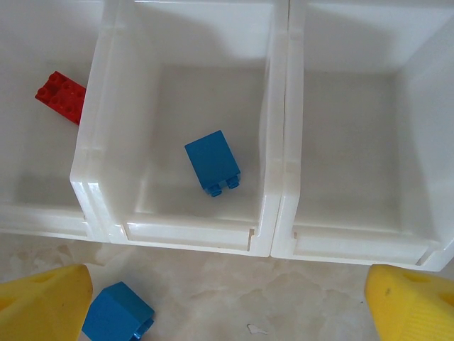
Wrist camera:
Would lifting the red brick @ (x=62, y=96) straight up in the picture leave it on the right side of the image?
=> No.
If someone pokes the left side of the blue brick @ (x=213, y=164) from the camera's perspective, does it slide closer or farther with respect to the red brick @ (x=62, y=96)?
=> Farther.
